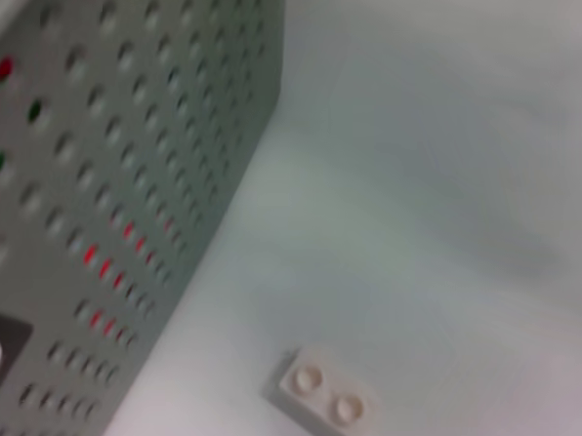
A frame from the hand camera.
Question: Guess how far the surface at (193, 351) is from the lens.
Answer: 20.8 cm.

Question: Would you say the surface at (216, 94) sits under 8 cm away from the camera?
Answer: No.

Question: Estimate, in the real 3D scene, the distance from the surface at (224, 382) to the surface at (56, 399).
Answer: 7.2 cm.

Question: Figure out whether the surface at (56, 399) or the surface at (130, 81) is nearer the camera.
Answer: The surface at (130, 81).

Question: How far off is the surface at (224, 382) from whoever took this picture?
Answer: 20.4 cm.

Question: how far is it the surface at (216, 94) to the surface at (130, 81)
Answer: 4.9 cm.

